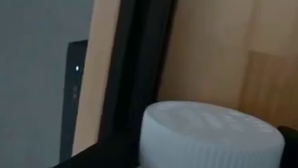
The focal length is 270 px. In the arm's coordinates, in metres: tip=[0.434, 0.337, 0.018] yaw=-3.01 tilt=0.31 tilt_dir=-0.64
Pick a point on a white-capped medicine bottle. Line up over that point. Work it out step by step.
White-capped medicine bottle: pixel (211, 149)
Going straight down, the gripper lands at: (211, 140)
Offset right in the picture ≈ 0.005 m
Offset up in the picture ≈ 0.009 m, ignoring height (the point only appears below the landing spot because of the viewpoint)
Picture right, in the arm's axes = (cos(yaw), sin(yaw)) = (cos(-3.01), sin(-3.01)) = (-0.991, -0.131)
Picture up, in the arm's axes = (-sin(yaw), cos(yaw)) = (0.131, -0.991)
Move = offset right × picture right + offset up × picture up = 0.005 × (-0.991, -0.131) + 0.009 × (0.131, -0.991) = (-0.004, -0.010) m
Goal = tip + move = (0.434, 0.337) + (-0.004, -0.010) = (0.430, 0.327) m
Distance to move = √((-0.004)² + (-0.010)²) = 0.011 m
Lined up to begin with (within 0.02 m)? 0.011 < 0.02, so yes
